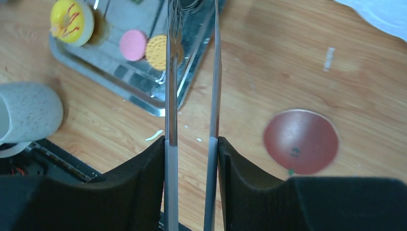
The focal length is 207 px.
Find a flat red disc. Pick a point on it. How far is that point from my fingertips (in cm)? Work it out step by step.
Where the fingertips would meet: pixel (193, 141), depth ≈ 14.9 cm
Flat red disc: pixel (301, 142), depth ≈ 25.4 cm
Ahead = object depth - fingertip depth = 25.4 - 14.9 = 10.5 cm
Right of the fingertips ≈ 12.9 cm
Down from the fingertips ≈ 1.5 cm
Distance = √(ahead² + right² + down²) = √(10.5² + 12.9² + 1.5²) = 16.7 cm
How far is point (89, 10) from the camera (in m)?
0.310
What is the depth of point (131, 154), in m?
0.333
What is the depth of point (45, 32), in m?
0.357
